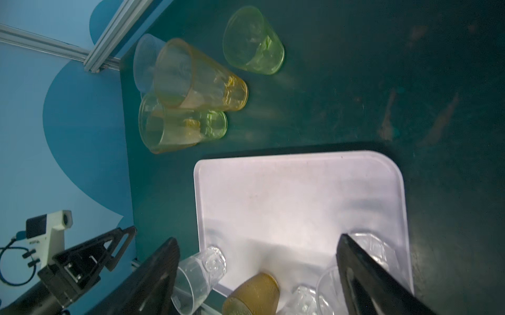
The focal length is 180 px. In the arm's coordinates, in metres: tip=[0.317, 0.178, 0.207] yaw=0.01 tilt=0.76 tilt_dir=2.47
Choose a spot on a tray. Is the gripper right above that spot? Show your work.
Tray: at (277, 206)
Going straight down, the gripper lands at: (332, 180)
Error right in the image ≈ -0.087 m
Error up in the image ≈ -0.050 m
Image right, in the arm's axes = (cos(yaw), sin(yaw)) = (cos(0.01), sin(0.01)) = (1.000, 0.010)
Image up, in the arm's axes = (-sin(yaw), cos(yaw)) = (-0.010, 1.000)
Move = error right × image right + error up × image up = -0.087 × (1.000, 0.010) + (-0.050) × (-0.010, 1.000) = (-0.086, -0.051) m
Goal = tip + move = (0.317, 0.178) + (-0.086, -0.051) = (0.231, 0.127) m
Length of the move = √((-0.086)² + (-0.051)²) = 0.100 m
Lined up (within 0.02 m)? 0.100 ≥ 0.02, so no
